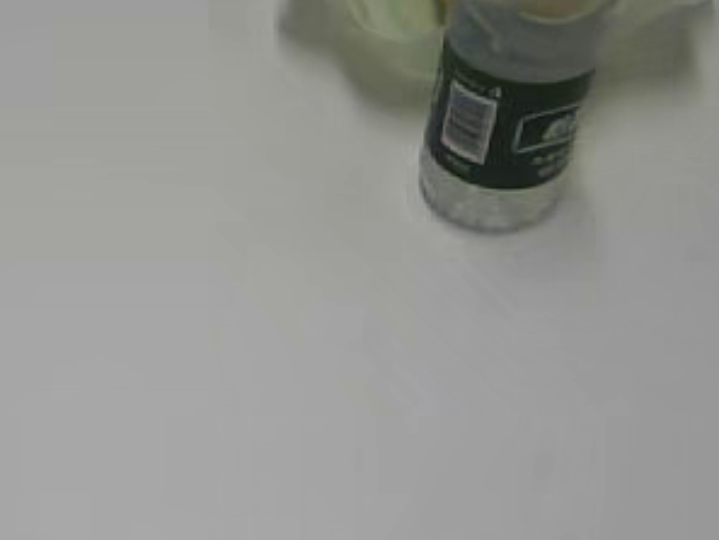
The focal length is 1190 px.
> How far off is the spot at pixel (206, 156) from whoever took this picture?
0.519 m.
> how far is the spot at pixel (274, 308) from the spot at pixel (206, 156) in real life
0.095 m.
> Estimate, in the real 3D scene, the distance from the spot at pixel (182, 233) to the spot at pixel (490, 376).
0.137 m.
> depth from camera for the spot at pixel (352, 163)
0.523 m.
> Depth reading at the spot at pixel (717, 393)?
0.449 m.
> depth from camera for the spot at pixel (274, 308)
0.459 m.
